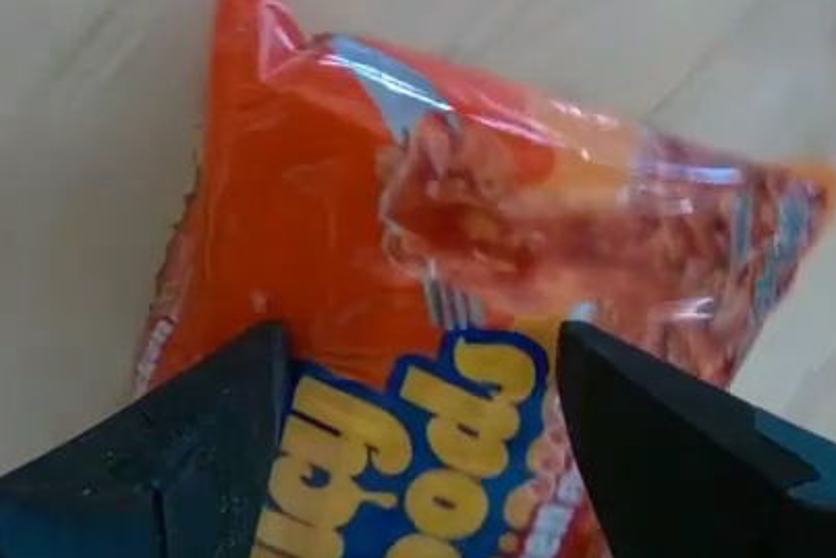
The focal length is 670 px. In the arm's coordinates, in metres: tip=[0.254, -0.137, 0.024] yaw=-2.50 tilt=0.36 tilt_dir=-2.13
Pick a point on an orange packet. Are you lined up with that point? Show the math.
Orange packet: pixel (517, 264)
Where the gripper would land: (416, 346)
Offset right in the image ≈ 0.014 m
Offset up in the image ≈ 0.014 m
Image right, in the arm's axes = (cos(yaw), sin(yaw)) = (cos(-2.50), sin(-2.50)) = (-0.801, -0.598)
Image up, in the arm's axes = (-sin(yaw), cos(yaw)) = (0.598, -0.801)
Move = offset right × image right + offset up × image up = 0.014 × (-0.801, -0.598) + 0.014 × (0.598, -0.801) = (-0.003, -0.020) m
New position = tip + move = (0.254, -0.137) + (-0.003, -0.020) = (0.251, -0.157) m
Length of the move = √((-0.003)² + (-0.020)²) = 0.02022 m
Lined up (within 0.02 m)? 0.02022 ≥ 0.02, so no
